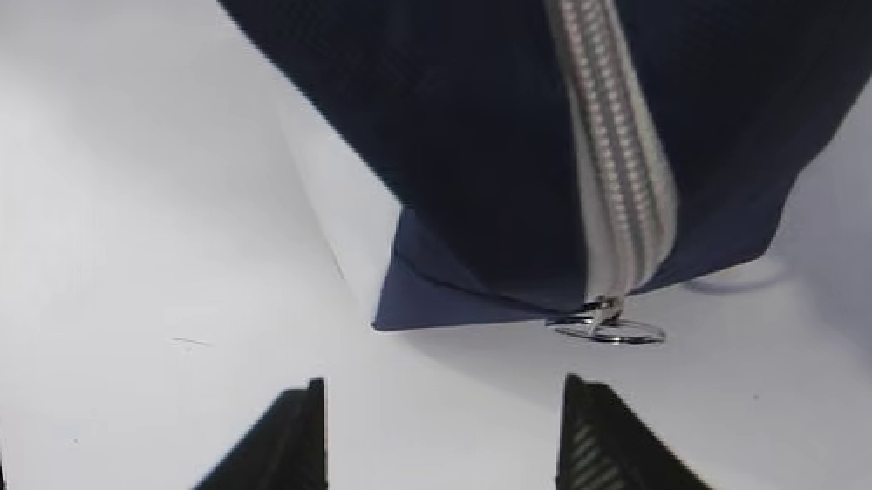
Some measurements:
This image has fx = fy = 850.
Please report the left/right offset of the bag near (581, 47) from the gripper.
right: 2.1 cm

Ignoring left-right and up-down, how far ahead of the fingers along the gripper's axis is the bag near (581, 47)?
2.2 cm

